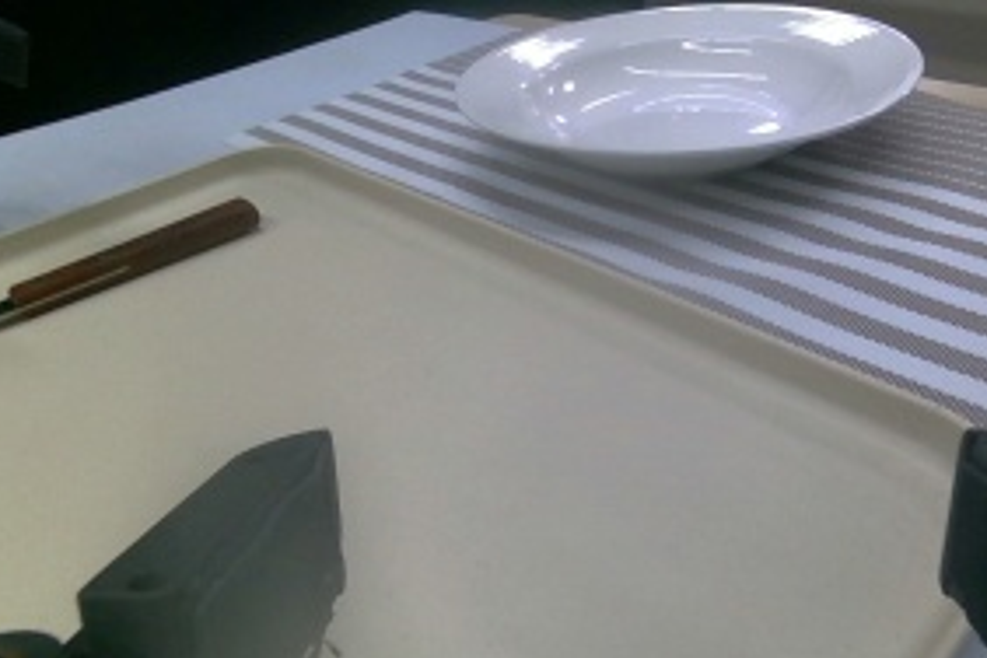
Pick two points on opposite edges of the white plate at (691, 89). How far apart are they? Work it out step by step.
Actual span ≈ 19.4 cm
Opposite edges: (460, 107), (917, 74)
Span in pixels = √((917 - 460)² + (107 - 74)²) = 458 px
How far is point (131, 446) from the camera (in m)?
0.226
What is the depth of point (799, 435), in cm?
20.2
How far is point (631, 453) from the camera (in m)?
0.204
